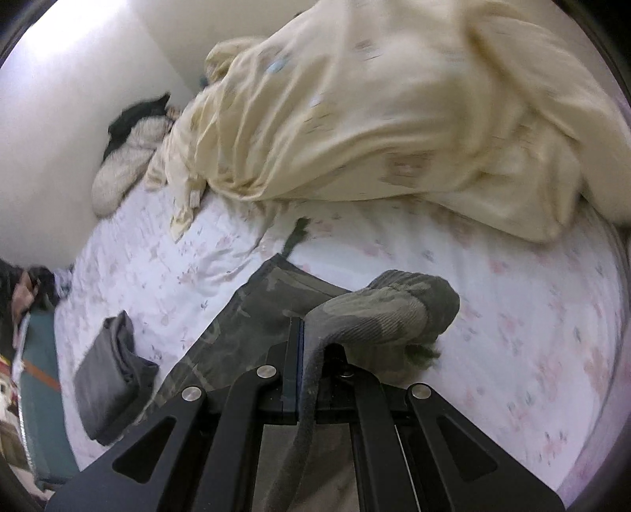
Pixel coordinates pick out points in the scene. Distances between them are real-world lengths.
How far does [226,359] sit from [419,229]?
0.348 metres

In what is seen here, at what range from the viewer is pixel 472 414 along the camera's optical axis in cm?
18.6

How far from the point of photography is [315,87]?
23.5cm

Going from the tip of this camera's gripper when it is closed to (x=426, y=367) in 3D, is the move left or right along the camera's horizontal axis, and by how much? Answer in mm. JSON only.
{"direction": "right", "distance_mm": 137}

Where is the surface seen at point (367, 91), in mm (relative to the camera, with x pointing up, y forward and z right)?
(186, 210, 66)

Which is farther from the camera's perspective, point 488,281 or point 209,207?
point 209,207

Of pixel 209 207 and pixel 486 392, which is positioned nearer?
pixel 486 392

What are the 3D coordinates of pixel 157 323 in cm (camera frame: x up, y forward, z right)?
(-12.4, 42.6, -30.9)

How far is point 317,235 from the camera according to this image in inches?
15.41

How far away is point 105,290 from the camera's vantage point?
0.606 m

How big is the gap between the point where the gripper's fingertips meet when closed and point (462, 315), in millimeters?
228

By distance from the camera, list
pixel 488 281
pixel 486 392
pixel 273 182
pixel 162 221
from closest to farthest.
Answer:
1. pixel 486 392
2. pixel 488 281
3. pixel 273 182
4. pixel 162 221

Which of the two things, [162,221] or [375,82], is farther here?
[162,221]

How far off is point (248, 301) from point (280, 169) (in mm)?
202

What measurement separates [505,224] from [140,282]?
0.747m

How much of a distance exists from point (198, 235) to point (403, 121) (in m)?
0.468

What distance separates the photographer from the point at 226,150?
353 millimetres

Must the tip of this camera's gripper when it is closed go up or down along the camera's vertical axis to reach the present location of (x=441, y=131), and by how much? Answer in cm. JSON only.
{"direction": "up", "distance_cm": 18.0}

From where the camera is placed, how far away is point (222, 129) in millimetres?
325

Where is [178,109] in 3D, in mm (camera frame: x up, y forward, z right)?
(882, 1043, -736)

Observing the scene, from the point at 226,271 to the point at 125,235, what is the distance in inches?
24.51

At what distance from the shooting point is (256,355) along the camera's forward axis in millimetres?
322

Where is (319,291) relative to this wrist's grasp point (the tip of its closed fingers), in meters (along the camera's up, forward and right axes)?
(-0.002, 0.206, 0.016)

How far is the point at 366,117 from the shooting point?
0.224 meters

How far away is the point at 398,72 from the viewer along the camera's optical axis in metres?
0.184

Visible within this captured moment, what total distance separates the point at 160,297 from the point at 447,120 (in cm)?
58.6

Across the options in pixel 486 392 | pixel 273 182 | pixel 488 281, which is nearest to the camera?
pixel 486 392
